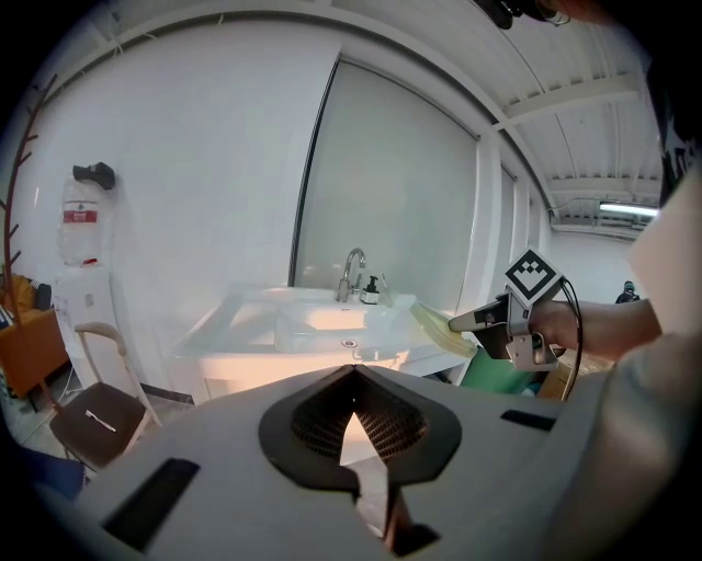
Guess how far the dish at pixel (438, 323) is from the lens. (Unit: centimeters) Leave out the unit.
26.6
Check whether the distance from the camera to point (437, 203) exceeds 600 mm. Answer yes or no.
yes
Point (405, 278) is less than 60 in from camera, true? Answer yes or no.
yes
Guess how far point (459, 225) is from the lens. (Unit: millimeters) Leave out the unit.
1319
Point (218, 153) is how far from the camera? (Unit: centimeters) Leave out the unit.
51.8
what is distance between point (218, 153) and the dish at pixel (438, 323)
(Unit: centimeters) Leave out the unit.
102.5
